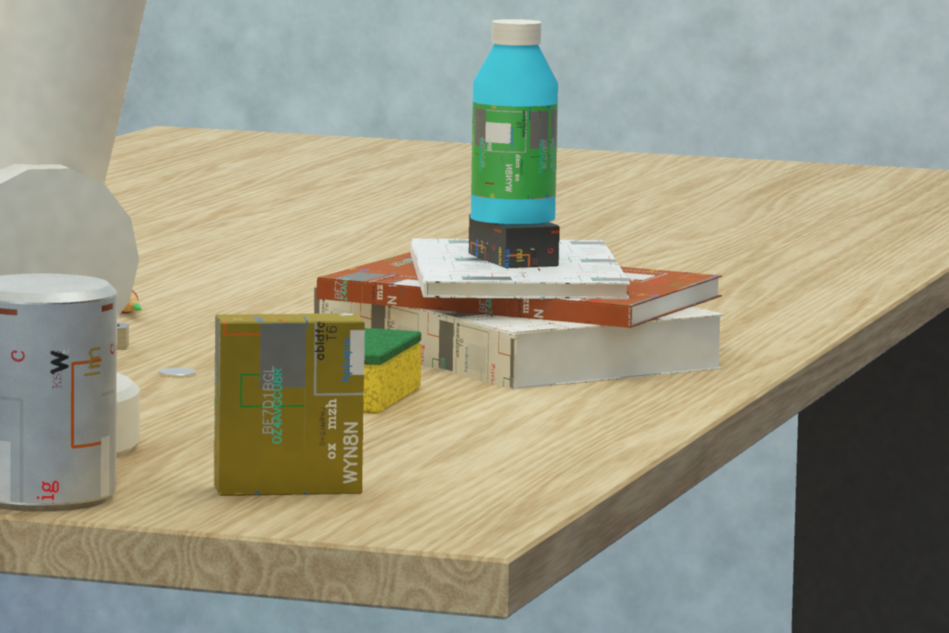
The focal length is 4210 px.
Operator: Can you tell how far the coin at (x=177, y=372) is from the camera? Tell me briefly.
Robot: It's 2.49m away.
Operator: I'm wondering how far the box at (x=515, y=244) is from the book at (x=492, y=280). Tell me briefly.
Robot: Looks like 0.05m.
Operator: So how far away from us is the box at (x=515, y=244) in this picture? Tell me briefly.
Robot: It's 2.55m away.
